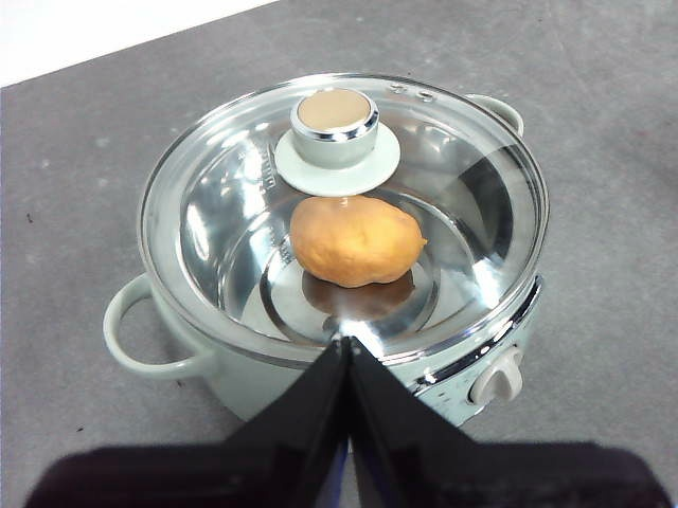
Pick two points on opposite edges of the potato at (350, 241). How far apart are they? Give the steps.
Physical size ≈ 9.4 cm
Opposite edges: (292, 244), (425, 238)
Apparent size = sqrt((425 - 292)^2 + (244 - 238)^2) = 133 px
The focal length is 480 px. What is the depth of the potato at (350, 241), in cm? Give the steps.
Depth = focal length * physical size / apparent size = 480 * 9.4 / 133 = 33.9 cm
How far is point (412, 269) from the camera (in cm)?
37.4
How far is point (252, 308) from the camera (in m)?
0.354
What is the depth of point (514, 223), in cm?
29.0
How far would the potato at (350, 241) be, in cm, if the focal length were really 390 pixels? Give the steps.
Depth = focal length * physical size / apparent size = 390 * 9.4 / 133 = 27.6 cm
